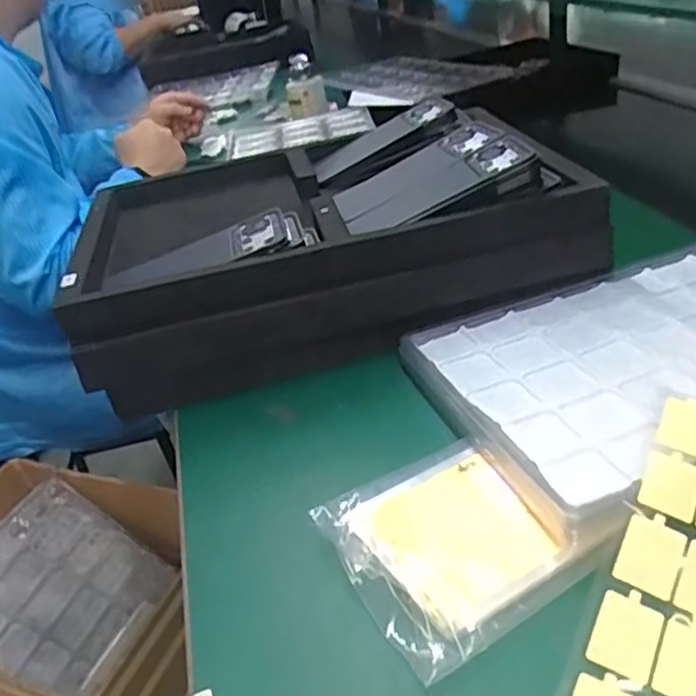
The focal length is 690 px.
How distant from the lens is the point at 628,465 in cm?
37.9

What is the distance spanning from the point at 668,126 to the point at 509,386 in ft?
3.436

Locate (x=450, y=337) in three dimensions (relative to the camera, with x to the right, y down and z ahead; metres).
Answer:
(0.079, -0.008, 0.530)

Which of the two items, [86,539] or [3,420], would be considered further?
[3,420]

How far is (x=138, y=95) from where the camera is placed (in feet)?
6.523

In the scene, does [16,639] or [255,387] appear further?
[16,639]

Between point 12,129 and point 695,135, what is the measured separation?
116.4 cm

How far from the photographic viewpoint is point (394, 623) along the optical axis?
34.9 cm

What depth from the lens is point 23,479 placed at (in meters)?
0.974

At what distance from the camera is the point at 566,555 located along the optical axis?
1.176 ft

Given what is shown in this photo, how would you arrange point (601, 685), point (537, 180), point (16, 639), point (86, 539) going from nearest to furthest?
point (601, 685), point (537, 180), point (16, 639), point (86, 539)

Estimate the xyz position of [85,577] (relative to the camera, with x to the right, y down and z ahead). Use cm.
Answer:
(-34.7, 30.3, 91.0)

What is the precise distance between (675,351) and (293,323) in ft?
0.887

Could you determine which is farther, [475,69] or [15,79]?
[475,69]

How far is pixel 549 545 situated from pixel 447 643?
77mm

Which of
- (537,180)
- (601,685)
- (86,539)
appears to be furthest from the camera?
(86,539)

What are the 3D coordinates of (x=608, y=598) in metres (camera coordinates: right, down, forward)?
(0.125, 0.120, 0.330)

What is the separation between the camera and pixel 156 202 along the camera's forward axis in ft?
2.362

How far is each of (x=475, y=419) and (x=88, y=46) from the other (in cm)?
173.9

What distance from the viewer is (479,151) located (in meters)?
0.576

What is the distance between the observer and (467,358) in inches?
19.61

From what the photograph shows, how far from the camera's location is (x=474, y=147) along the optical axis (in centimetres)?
58.8

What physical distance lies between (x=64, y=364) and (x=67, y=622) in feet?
1.174
